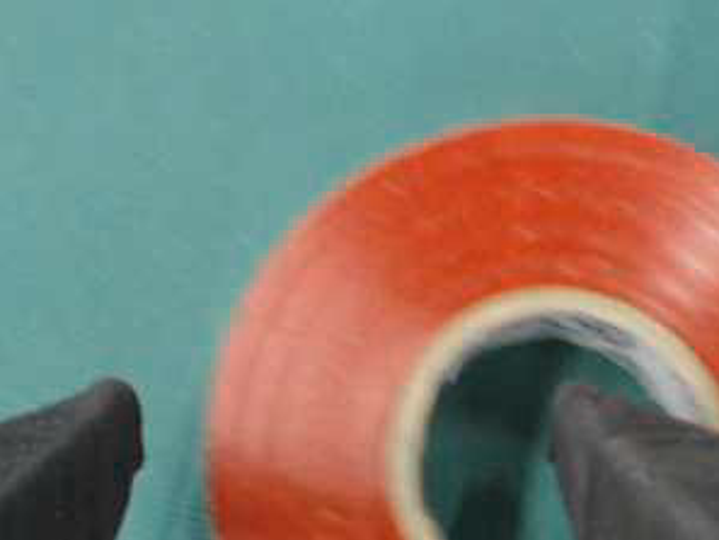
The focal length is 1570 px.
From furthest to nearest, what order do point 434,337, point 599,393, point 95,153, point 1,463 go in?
1. point 95,153
2. point 434,337
3. point 599,393
4. point 1,463

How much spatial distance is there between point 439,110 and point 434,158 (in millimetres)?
21

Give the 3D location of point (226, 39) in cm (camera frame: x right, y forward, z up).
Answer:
(-1.6, 19.2, 2.8)

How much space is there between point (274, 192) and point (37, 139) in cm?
2.9

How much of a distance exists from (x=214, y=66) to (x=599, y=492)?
0.258 ft

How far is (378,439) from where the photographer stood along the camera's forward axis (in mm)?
165

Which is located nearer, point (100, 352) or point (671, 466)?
point (671, 466)

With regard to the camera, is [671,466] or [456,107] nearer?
[671,466]

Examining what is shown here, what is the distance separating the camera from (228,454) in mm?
165

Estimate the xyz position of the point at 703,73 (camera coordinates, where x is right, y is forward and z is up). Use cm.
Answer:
(4.1, 19.1, 2.4)

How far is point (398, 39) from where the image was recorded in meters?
0.192

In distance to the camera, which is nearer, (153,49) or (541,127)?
(541,127)

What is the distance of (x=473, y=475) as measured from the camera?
181mm

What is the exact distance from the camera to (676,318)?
16.7 cm

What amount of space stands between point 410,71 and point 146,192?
0.035 meters

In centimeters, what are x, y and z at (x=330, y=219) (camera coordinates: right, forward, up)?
(-0.3, 17.0, 0.5)

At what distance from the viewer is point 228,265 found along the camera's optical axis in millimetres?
186

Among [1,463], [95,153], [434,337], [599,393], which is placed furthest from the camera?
[95,153]

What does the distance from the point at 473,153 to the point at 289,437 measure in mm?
36

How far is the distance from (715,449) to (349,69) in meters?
0.082

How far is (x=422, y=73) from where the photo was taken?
191 millimetres

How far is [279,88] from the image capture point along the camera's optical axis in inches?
7.51

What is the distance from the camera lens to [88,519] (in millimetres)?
142
